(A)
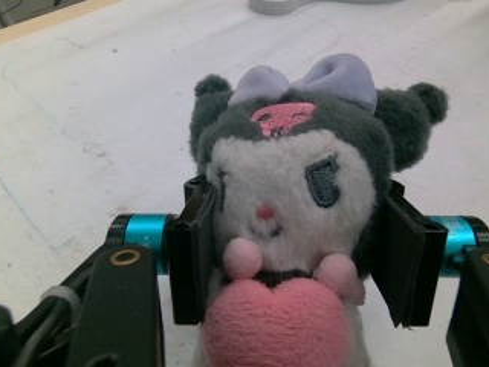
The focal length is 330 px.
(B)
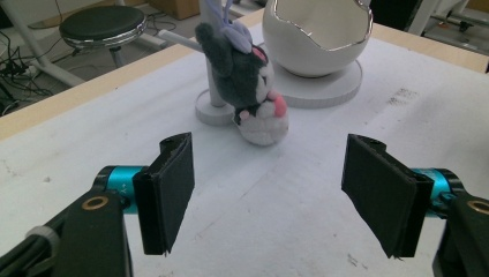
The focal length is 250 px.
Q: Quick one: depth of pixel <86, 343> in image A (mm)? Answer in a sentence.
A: The distance from the camera to pixel <86, 343> in image A is 47 millimeters.
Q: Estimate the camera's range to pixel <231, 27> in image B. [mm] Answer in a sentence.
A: Pixel <231, 27> in image B lies at roughly 213 millimeters from the camera.
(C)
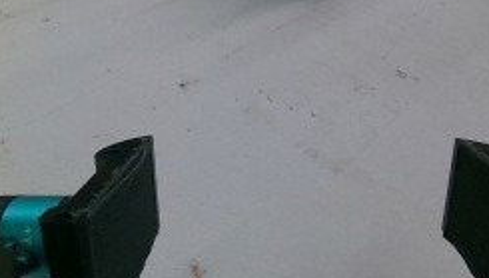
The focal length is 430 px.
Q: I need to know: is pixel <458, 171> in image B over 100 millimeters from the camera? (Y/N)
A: Y.
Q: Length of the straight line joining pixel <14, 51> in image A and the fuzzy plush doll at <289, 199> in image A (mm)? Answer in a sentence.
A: From pixel <14, 51> in image A to the fuzzy plush doll at <289, 199> in image A it is 372 millimeters.
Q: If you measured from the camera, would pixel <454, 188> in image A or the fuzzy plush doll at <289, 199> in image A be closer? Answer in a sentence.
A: Comparing pixel <454, 188> in image A with the fuzzy plush doll at <289, 199> in image A, the nearer to the camera is the fuzzy plush doll at <289, 199> in image A.
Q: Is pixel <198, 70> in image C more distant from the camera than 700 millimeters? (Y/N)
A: N.
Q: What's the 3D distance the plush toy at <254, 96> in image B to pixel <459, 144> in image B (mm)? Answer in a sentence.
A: distance from the plush toy at <254, 96> in image B to pixel <459, 144> in image B is roughly 237 millimeters
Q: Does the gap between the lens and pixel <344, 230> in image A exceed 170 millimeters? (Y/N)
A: N.
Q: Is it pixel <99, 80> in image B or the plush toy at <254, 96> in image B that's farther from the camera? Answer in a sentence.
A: Checking pixel <99, 80> in image B against the plush toy at <254, 96> in image B, the farther from the camera turns out to be pixel <99, 80> in image B.
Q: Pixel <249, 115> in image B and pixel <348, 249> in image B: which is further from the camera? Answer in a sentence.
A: Of pixel <249, 115> in image B and pixel <348, 249> in image B, the more remote from the camera is pixel <249, 115> in image B.
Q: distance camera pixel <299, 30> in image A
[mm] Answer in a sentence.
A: From the lens, pixel <299, 30> in image A is about 351 millimeters away.
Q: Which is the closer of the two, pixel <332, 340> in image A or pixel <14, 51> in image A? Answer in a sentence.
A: Of pixel <332, 340> in image A and pixel <14, 51> in image A, nearest the camera position is pixel <332, 340> in image A.
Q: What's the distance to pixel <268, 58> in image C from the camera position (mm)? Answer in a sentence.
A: From where the picture was taken, pixel <268, 58> in image C is about 306 millimeters away.
